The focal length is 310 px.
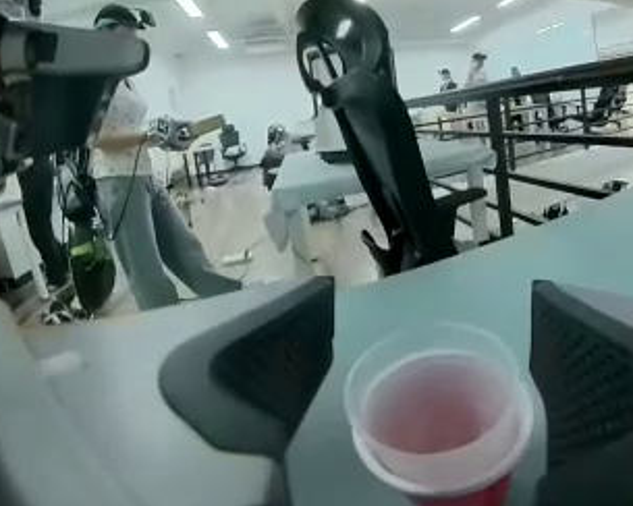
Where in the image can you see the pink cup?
(438, 424)

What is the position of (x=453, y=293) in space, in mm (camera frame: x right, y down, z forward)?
(145, 51, 338)

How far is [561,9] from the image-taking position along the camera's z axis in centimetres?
307.3

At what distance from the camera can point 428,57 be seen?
4.49 meters

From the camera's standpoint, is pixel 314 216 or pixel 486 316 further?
pixel 314 216

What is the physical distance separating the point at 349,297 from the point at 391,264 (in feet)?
1.18

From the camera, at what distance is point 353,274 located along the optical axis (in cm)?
232.9

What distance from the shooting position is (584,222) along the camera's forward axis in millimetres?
353

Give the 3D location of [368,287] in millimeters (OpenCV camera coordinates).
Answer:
(62, 44, 408)

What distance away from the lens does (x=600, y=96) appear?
9.301 feet

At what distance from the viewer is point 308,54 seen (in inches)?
20.86

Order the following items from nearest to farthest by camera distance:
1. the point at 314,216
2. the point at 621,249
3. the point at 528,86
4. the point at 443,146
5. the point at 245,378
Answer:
the point at 245,378 → the point at 621,249 → the point at 528,86 → the point at 443,146 → the point at 314,216

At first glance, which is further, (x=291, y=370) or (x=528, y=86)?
(x=528, y=86)

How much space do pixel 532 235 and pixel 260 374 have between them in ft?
1.42

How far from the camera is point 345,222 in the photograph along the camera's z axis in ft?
10.63

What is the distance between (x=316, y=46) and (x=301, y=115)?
5.24m

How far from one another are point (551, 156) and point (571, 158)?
0.27 m

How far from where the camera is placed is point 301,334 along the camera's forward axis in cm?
9.0
